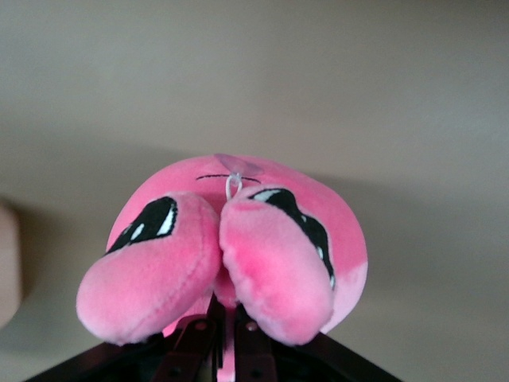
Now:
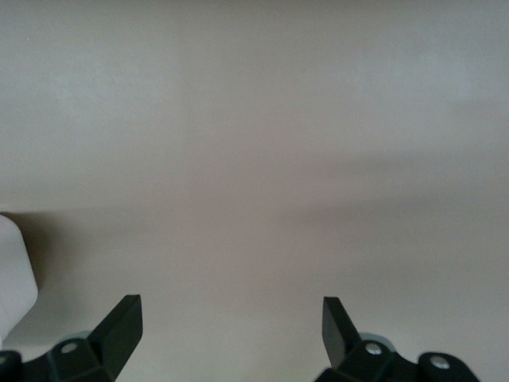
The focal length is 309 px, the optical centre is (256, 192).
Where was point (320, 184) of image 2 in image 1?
[412, 261]
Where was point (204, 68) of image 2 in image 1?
[301, 73]
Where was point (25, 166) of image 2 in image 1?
[40, 147]
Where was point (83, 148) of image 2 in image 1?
[116, 141]
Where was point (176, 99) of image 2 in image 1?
[252, 105]
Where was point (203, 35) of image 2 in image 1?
[312, 27]
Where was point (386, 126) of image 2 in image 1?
out of view
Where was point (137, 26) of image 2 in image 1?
out of view
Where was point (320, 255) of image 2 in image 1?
[384, 350]
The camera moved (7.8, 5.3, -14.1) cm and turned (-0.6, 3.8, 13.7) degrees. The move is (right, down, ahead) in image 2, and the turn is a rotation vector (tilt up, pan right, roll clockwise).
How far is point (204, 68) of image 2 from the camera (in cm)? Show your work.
Same point in image 1: (301, 73)
Lens distortion: small
Corrected for the turn = (301, 73) rotated by (0.6, -3.8, -13.7) degrees = (251, 65)
Parallax in x = 251 - 204 = 47 px
Pixels from centre = 251 - 256 = -5 px
Depth = (focal length * move right - pixels from centre * move ahead) / parallax = (309 * 7.8 - (-5) * (-14.1)) / 47 = (2410.2 - 70.5) / 47 = 2339.7 / 47 = 49.8 cm
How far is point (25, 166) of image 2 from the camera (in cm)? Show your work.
Same point in image 1: (40, 147)
Lens distortion: small
Corrected for the turn = (40, 147) rotated by (0.6, -3.8, -13.7) degrees = (3, 199)
Parallax in y = 199 - 166 = 33 px
Pixels from centre = 199 - 192 = 7 px
Depth = (focal length * move down - pixels from centre * move ahead) / parallax = (309 * 5.3 - 7 * (-14.1)) / 33 = (1637.7 - (-98.7)) / 33 = 1736.4 / 33 = 52.6 cm
